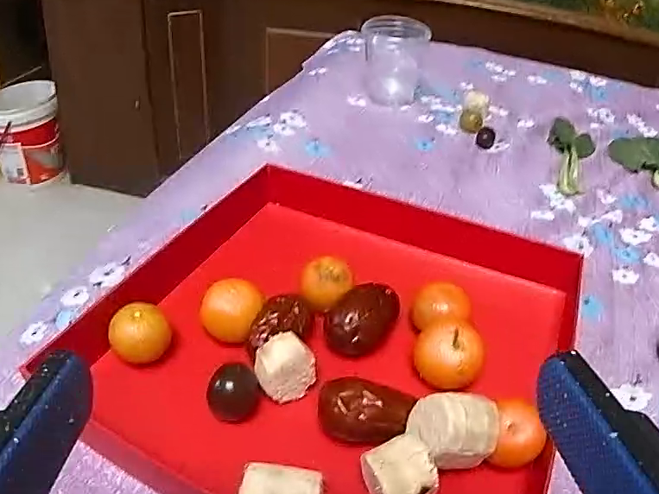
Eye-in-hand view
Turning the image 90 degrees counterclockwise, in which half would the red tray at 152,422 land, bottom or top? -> bottom
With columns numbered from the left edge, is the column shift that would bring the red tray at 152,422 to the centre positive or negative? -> positive
